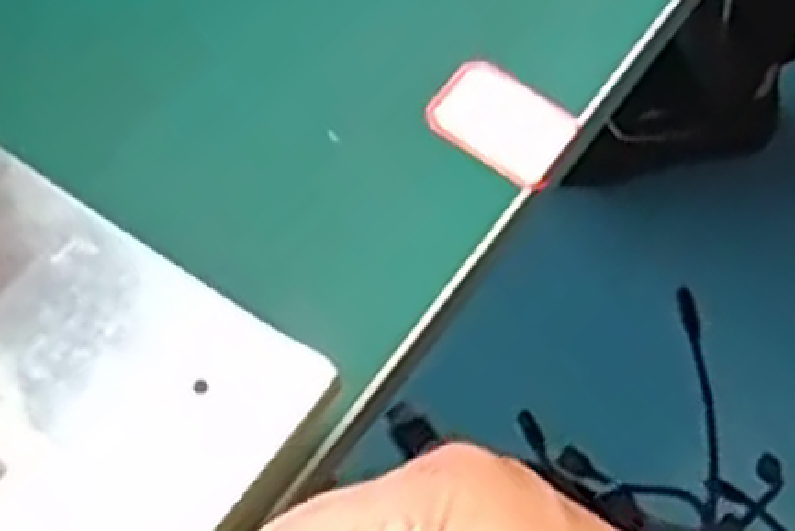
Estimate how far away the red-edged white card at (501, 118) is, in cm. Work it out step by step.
Edge pixels: (443, 84), (560, 159)
Real size: about 3.6 cm
Size in the image = sqrt((560 - 443)^2 + (159 - 84)^2) = 139 px
Focal length: about 1440 px
Distance from the camera = focal length * real size / size in the image = 1440 * 3.6 / 139 = 37.3 cm
